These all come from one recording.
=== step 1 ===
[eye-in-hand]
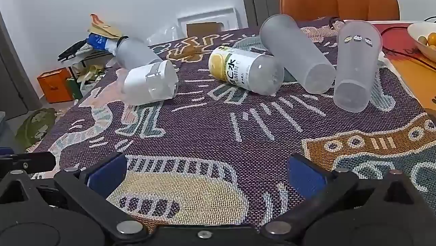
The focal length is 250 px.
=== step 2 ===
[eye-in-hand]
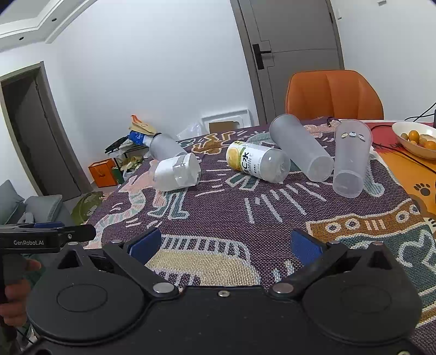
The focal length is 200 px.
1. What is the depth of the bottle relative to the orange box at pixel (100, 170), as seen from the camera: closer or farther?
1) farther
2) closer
2) closer
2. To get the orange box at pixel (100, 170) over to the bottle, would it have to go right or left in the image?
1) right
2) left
1) right
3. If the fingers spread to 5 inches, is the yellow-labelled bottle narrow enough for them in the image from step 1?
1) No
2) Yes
2) Yes
